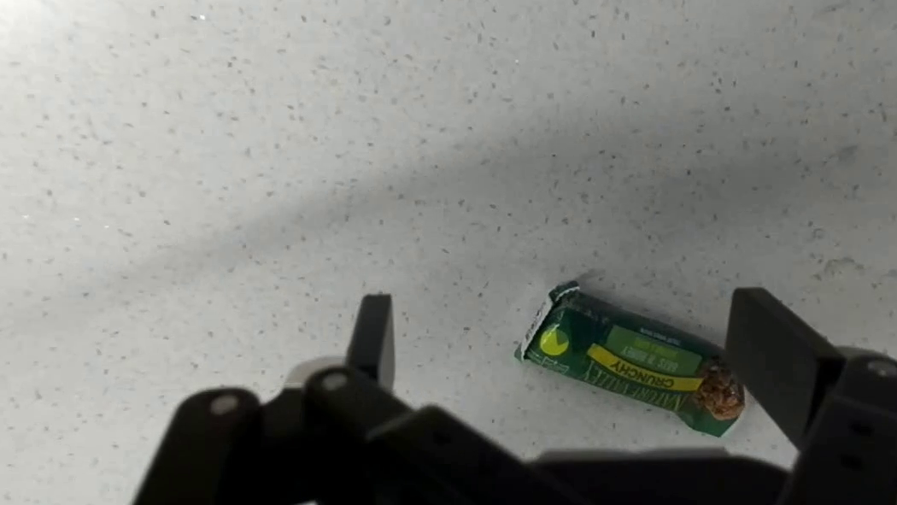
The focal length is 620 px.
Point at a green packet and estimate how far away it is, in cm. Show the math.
Pixel: (602, 344)
Opposite edges: (624, 394), (653, 321)
Size in pixels = sqrt((653 - 624)**2 + (394 - 321)**2) = 79 px
Actual size ~ 4.1 cm
Distance = focal length * actual size / size in pixels = 620 * 4.1 / 79 = 32.2 cm
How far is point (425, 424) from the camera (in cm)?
9.3
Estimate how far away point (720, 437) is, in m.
0.362
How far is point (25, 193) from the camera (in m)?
0.288
